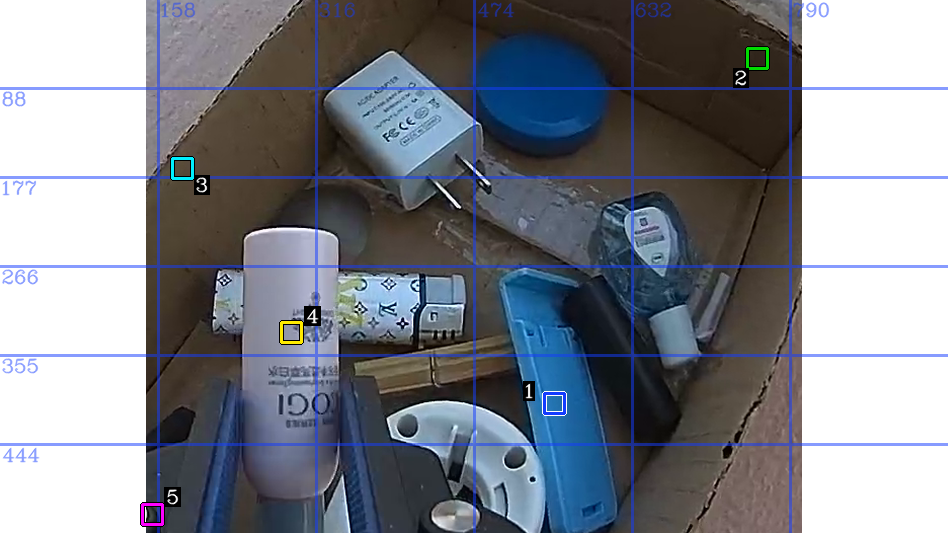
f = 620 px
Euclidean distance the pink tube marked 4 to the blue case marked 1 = 8.9 centimetres
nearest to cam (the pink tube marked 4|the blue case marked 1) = The pink tube
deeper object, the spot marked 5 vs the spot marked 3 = The spot marked 3
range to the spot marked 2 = 18.9 centimetres
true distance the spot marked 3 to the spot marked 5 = 12.6 centimetres
